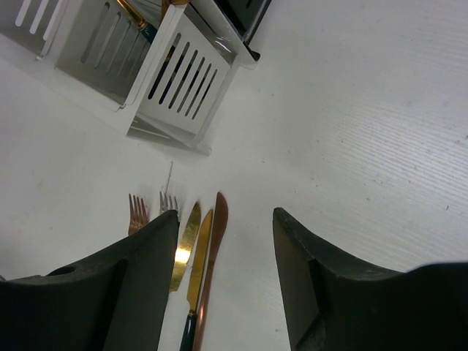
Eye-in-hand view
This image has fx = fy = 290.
<question>Hooking the rose-gold fork @ (139, 216) and towing it rightward across the picture would take it which way, away from the centre or toward the centre?</question>
<answer>toward the centre</answer>
<question>Suppose the rose-gold fork @ (139, 216) is centered in the frame; which way should the camera turn to center the copper utensil @ (220, 219) instead, left or right?</question>
<answer>right</answer>
